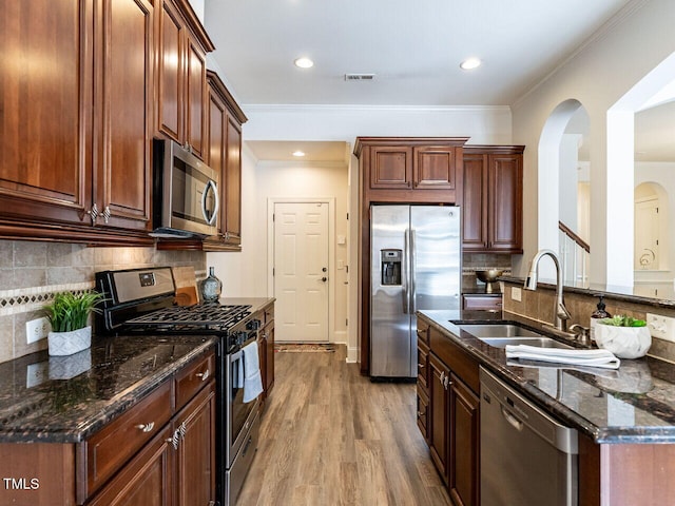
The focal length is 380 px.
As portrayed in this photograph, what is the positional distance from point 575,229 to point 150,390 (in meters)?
5.03

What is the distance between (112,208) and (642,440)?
1.66 metres

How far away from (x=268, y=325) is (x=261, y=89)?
98.6 inches

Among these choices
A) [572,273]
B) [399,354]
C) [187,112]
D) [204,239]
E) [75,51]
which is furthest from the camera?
[572,273]

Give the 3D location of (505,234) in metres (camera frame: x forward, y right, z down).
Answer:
(4.29, 1.90, -0.21)

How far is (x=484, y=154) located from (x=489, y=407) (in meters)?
3.52

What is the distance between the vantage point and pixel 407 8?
268 cm

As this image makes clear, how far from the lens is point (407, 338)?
3.81 meters

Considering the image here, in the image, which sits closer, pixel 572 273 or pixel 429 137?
pixel 429 137

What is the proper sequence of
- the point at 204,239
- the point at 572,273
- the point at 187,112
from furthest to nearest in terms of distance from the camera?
the point at 572,273 > the point at 204,239 > the point at 187,112

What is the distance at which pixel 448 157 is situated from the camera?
155 inches

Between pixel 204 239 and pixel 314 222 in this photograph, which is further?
pixel 314 222

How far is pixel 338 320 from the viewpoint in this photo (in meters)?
5.45

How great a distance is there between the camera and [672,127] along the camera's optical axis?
507 centimetres

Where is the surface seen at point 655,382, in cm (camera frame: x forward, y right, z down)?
(115, 96, 39)

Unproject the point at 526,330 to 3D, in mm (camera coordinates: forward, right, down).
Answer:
(2018, 1003, 411)

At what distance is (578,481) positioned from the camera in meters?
0.93

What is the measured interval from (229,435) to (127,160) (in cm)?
132

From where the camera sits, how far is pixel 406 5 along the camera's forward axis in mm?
2650

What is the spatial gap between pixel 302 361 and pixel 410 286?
67.1 inches

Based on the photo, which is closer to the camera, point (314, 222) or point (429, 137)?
point (429, 137)

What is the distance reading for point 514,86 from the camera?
4.00 metres

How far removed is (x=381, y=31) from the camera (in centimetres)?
297
